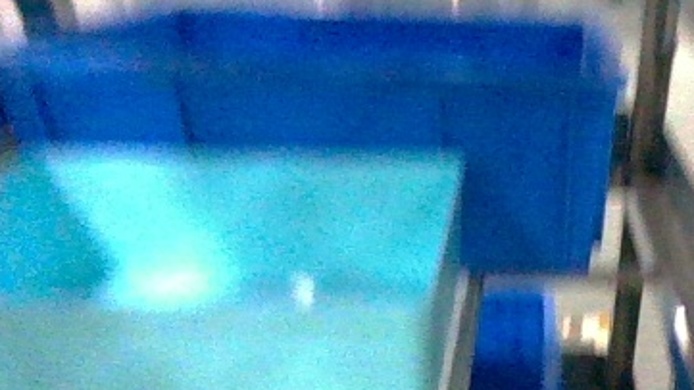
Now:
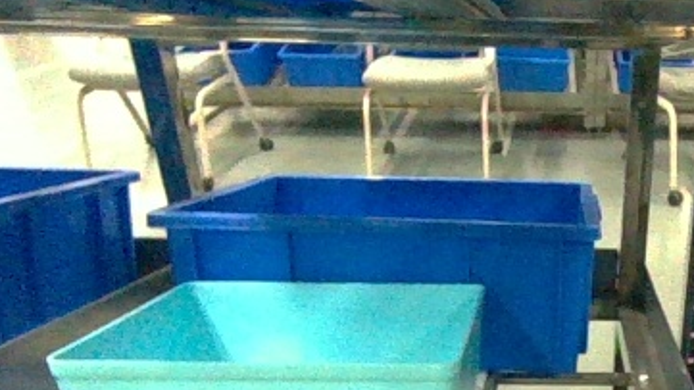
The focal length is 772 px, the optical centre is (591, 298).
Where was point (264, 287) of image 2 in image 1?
[146, 167]
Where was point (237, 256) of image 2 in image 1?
[110, 117]
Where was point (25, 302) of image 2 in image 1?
out of view
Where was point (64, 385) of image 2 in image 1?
out of view
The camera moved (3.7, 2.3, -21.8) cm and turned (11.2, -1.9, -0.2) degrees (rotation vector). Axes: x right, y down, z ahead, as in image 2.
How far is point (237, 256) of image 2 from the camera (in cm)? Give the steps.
Same point in image 1: (110, 117)
Lens distortion: small
Corrected for the turn = (110, 117) rotated by (-11.2, 1.9, 0.2) degrees = (157, 272)
Shift in x = 157 - 237 = -80 px
Pixels from centre = 157 - 591 = -434 px
Depth = (focal length * move right - pixels from centre * move ahead) / shift = (772 * 3.7 - (-434) * (-21.8)) / (-80) = (2856.4 - 9461.2) / (-80) = -6604.8 / (-80) = 82.6 cm
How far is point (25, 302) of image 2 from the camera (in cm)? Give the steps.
Same point in image 1: out of view, so can't triangulate
Estimated depth ≈ 90.1 cm
